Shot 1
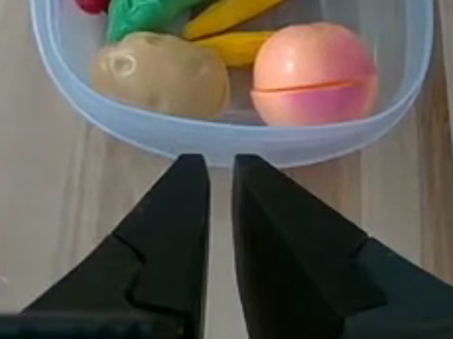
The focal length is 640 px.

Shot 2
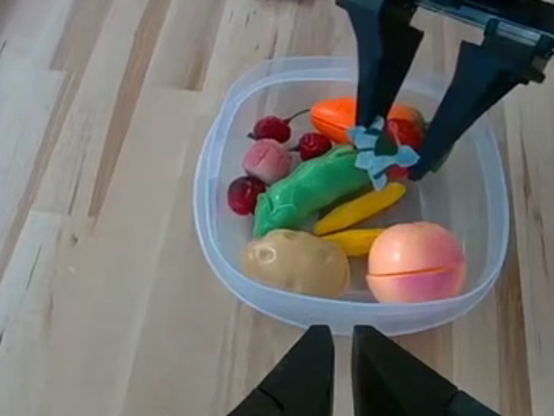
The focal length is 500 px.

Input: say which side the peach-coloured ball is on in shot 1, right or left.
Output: right
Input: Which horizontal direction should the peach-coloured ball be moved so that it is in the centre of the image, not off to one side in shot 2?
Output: left
